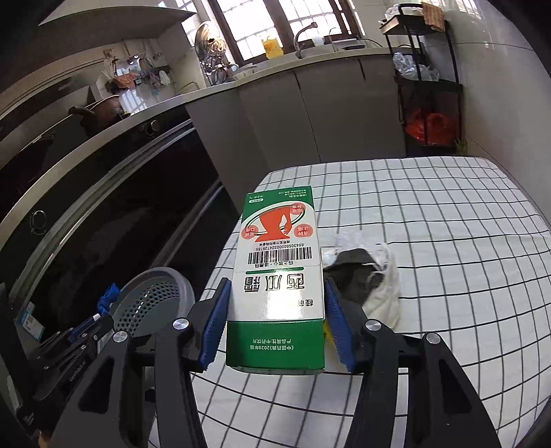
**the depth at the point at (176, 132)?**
The point at (176, 132) is at a depth of 0.649 m.

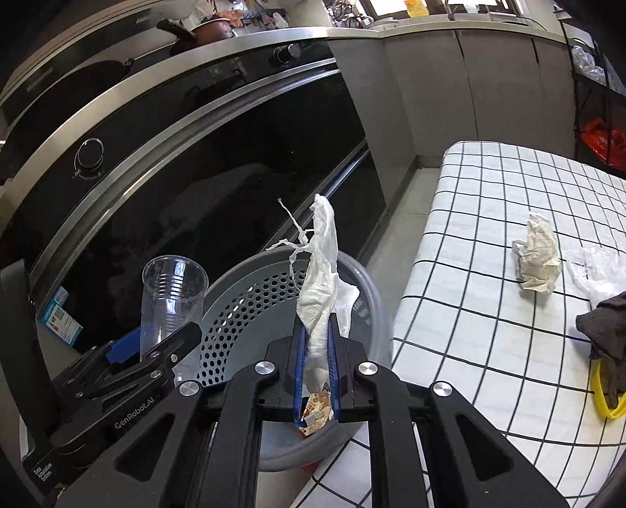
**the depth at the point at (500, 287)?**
The point at (500, 287) is at a depth of 0.181 m.

